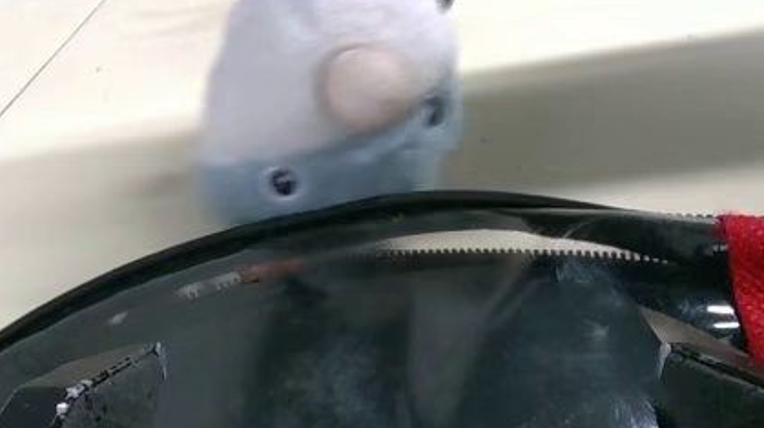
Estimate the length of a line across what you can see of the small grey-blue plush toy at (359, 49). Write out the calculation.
Real size: about 5.1 cm
Opposite edges: (210, 77), (452, 32)
Size in pixels = sqrt((452 - 210)^2 + (77 - 32)^2) = 246 px
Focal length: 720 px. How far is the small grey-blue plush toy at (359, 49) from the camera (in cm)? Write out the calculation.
Depth = focal length * real size / size in pixels = 720 * 5.1 / 246 = 14.9 cm
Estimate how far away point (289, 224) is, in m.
0.15
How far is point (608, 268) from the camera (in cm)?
12.8
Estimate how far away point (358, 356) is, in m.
0.13
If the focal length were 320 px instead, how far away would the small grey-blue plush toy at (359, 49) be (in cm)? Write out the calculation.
Depth = focal length * real size / size in pixels = 320 * 5.1 / 246 = 6.6 cm
